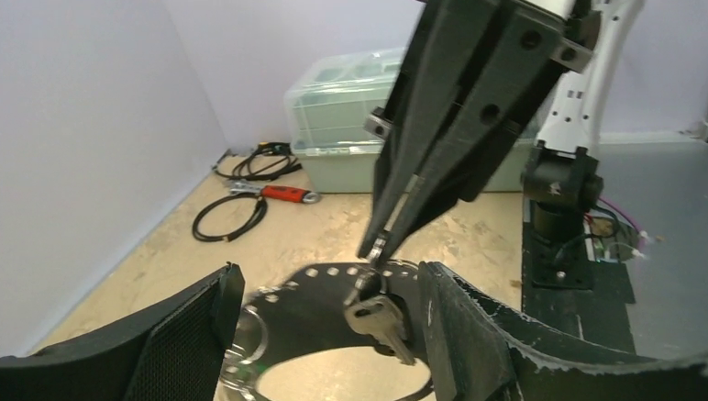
Operator: Distance, pixel 586,307 to pixel 259,271? Measure in inches.
Robot: Around 18.5 inches.
Operator: Is the separation between pixel 256,55 and the camera under 60 inches? Reply YES or NO.
Robot: YES.
Operator: Measure pixel 171,178 to pixel 514,89, straight line. Measure in inches.
Robot: Around 34.6 inches.
Operator: Am I right that pixel 514,89 is closer to the camera than pixel 586,307, or not? Reply YES or NO.
Robot: YES.
Operator: Report the depth value at pixel 155,80. Measure in inches.
Robot: Around 33.5 inches.
Operator: Tell me the distance from the viewpoint to pixel 171,178. Measure in inches.
Robot: Around 35.4 inches.
Operator: Pixel 408,83 from pixel 256,55, distance? Measure in inches.
Robot: Around 30.2 inches.
